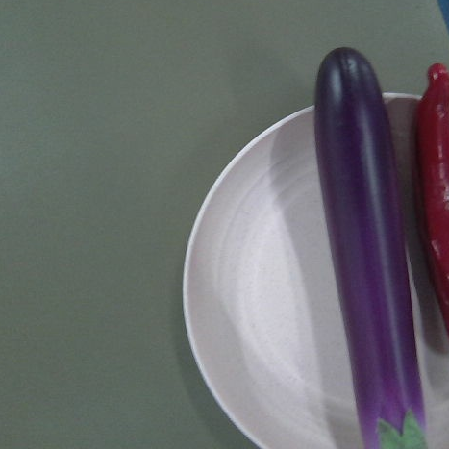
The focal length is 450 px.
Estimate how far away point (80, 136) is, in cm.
27.4
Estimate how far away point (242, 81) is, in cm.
27.1
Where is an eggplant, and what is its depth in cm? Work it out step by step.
Pixel: (356, 158)
Edges: (340, 48), (393, 428)
Size in pixels = √((393 - 340)² + (428 - 48)²) = 384 px
Physical size ≈ 19.2 cm
Depth = focal length × physical size / size in pixels = 450 × 19.2 / 384 = 22.5 cm
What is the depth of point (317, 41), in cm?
27.0
